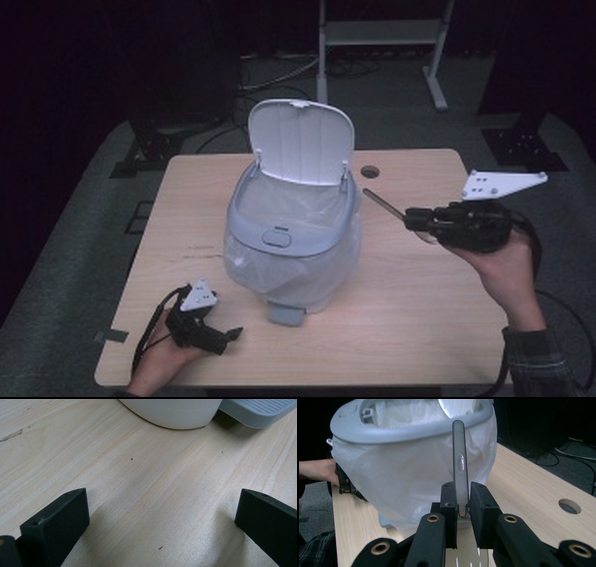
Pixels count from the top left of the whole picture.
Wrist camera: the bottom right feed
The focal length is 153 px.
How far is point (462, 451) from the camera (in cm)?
11.4
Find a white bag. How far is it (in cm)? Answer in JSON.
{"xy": [414, 480], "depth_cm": 18.8}
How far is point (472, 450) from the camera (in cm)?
17.9
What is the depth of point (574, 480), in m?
1.380
